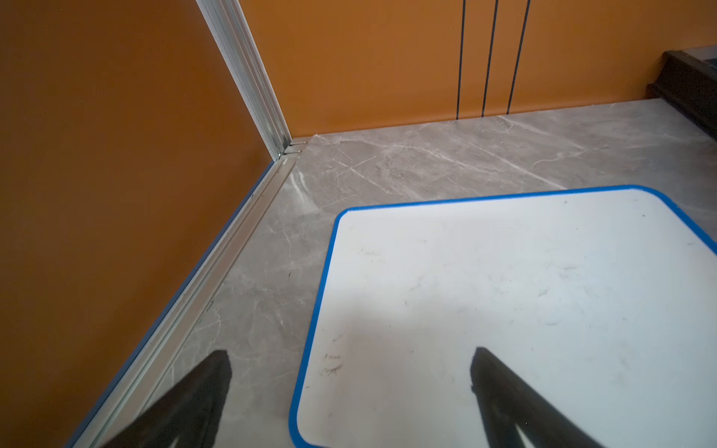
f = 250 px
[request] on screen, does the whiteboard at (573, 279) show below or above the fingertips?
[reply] above
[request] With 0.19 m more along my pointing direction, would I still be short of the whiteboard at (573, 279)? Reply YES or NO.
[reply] NO
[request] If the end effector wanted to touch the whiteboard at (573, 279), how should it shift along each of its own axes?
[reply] 0.17 m to the right, 0.03 m down, 0.09 m forward
